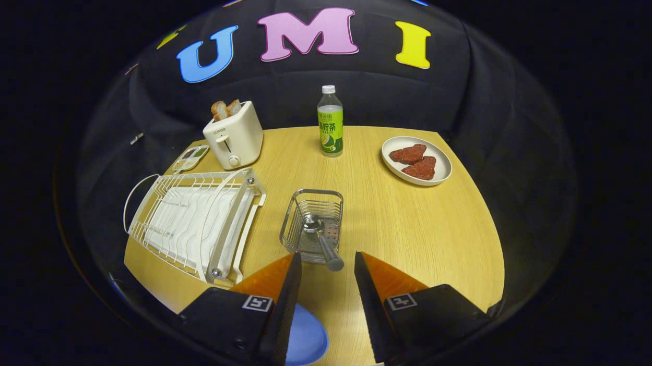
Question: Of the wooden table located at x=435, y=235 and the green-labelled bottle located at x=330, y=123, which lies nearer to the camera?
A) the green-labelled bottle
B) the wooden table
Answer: B) the wooden table

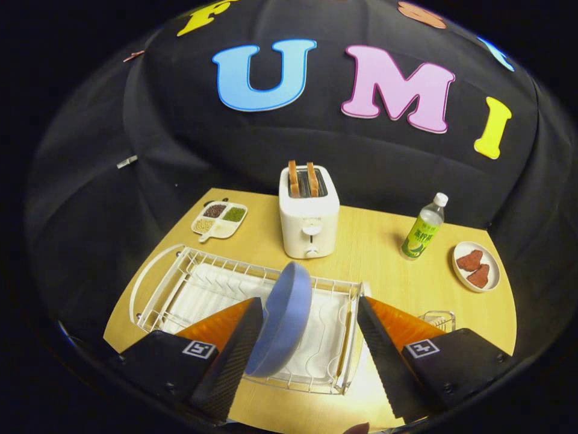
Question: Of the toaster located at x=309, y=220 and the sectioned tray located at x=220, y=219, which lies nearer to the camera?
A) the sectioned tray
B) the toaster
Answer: B) the toaster

